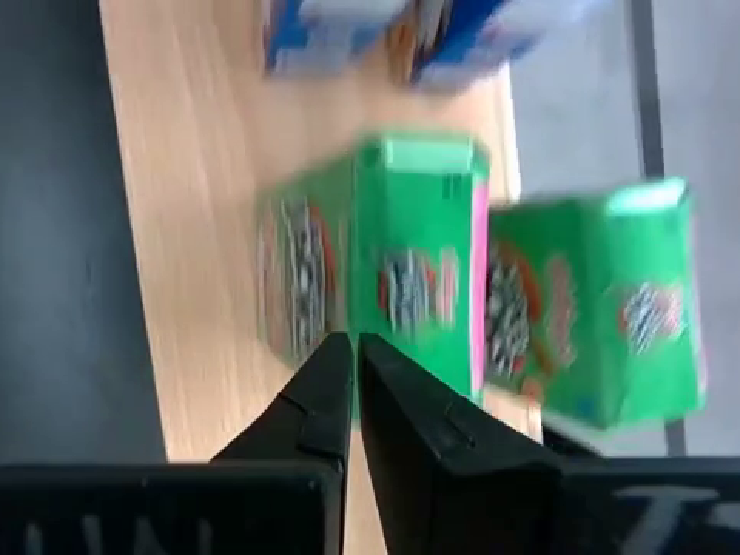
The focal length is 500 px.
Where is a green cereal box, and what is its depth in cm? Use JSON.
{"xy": [594, 349], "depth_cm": 15.0}
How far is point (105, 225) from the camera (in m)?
0.262
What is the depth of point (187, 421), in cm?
23.5
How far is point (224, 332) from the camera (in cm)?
23.8
